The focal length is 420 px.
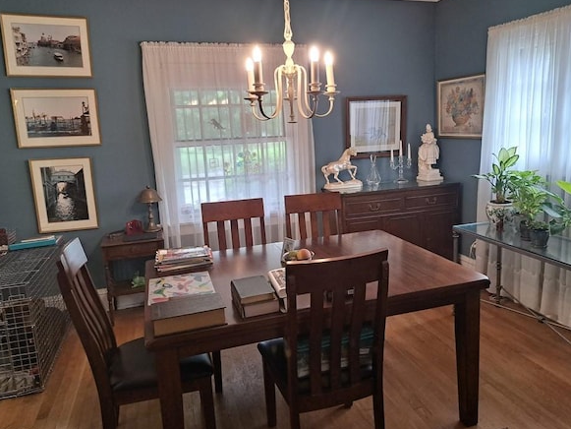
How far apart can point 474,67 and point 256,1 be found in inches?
77.4

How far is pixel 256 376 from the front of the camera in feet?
8.22

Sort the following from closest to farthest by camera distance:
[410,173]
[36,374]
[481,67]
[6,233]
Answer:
[36,374] < [6,233] < [481,67] < [410,173]

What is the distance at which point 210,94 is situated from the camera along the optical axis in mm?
3512

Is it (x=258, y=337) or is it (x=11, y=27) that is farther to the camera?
(x=11, y=27)

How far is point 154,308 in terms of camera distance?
5.01ft

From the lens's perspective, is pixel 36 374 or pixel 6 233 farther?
pixel 6 233

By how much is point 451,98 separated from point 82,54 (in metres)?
3.22

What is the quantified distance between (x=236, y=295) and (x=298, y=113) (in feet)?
7.97

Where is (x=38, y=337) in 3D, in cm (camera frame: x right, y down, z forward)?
(-148, 73, 253)

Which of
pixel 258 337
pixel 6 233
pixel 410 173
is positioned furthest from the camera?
pixel 410 173

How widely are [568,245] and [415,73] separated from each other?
2.26m

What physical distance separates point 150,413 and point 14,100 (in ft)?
8.22

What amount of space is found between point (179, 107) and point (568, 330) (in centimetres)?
333

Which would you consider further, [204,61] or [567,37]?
[204,61]

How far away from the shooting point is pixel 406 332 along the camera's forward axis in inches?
115

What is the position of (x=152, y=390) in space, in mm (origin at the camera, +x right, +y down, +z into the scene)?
(-539, 713, 1716)

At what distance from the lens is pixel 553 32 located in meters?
2.84

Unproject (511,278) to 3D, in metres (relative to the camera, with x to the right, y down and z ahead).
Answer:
(1.80, 0.51, 3.33)

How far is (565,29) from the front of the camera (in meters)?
2.75

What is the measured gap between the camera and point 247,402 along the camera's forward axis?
2.27 meters

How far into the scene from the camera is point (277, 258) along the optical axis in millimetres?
2226

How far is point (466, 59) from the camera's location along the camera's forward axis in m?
3.73
